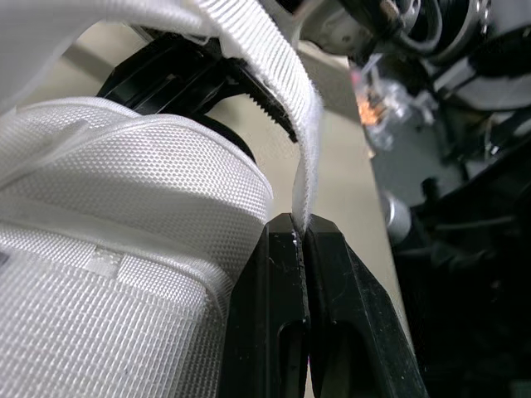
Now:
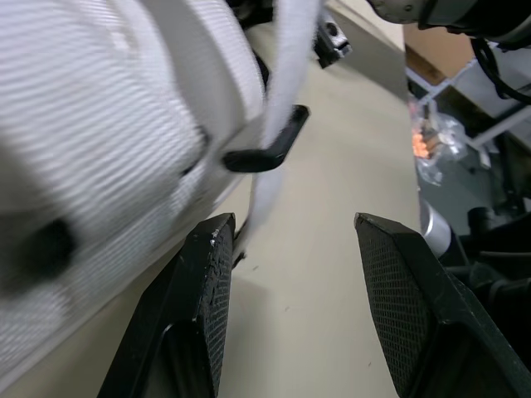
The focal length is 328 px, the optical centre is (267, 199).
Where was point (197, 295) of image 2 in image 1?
on the gripper
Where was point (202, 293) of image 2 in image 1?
on the gripper
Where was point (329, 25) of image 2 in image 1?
hidden
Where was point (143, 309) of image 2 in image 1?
on the gripper
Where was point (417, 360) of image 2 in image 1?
on the gripper
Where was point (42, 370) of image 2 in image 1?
out of view
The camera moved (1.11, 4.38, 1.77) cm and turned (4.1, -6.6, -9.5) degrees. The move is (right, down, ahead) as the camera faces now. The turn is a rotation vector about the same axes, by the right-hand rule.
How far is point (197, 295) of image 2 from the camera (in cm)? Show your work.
Match in image 1: it moves with the camera, so can't triangulate
Depth by eye ≈ 6.2 cm
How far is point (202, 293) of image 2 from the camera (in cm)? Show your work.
Match in image 1: it moves with the camera, so can't triangulate
Depth by eye ≈ 6.3 cm
